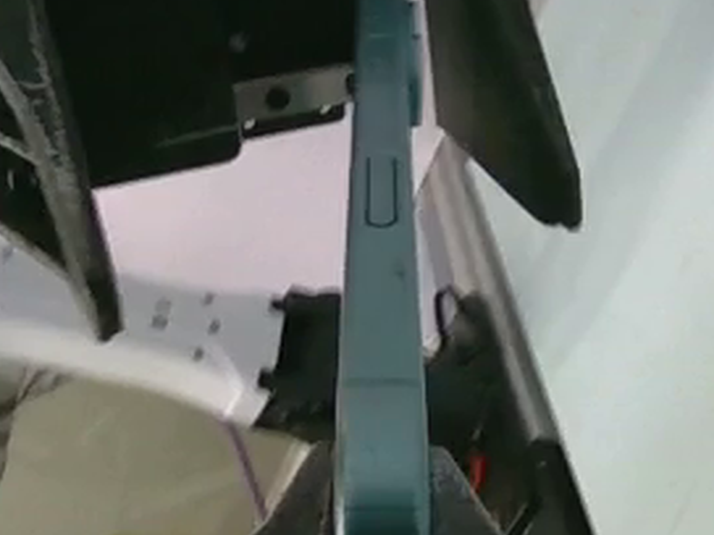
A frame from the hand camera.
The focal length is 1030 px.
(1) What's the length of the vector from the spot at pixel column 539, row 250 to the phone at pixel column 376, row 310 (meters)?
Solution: 0.539
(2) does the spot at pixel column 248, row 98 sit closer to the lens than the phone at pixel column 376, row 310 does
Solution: No.
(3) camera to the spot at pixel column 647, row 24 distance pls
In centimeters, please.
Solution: 58.8
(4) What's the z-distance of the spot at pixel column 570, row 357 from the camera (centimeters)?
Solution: 56.8
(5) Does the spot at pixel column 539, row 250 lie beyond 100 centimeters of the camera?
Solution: No.
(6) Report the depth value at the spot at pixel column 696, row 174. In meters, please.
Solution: 0.493
